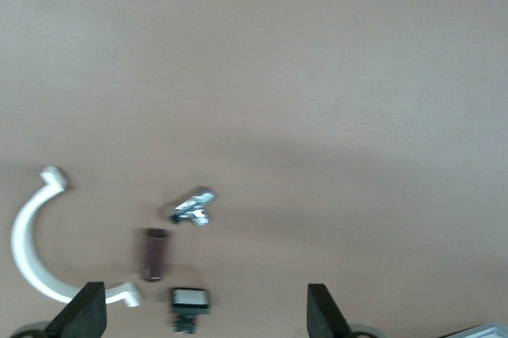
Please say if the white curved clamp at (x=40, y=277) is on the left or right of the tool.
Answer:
left
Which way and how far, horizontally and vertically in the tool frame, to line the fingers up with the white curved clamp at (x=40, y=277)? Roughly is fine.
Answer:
22cm to the left, 8cm down
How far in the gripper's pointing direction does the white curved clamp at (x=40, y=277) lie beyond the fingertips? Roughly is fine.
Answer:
24cm
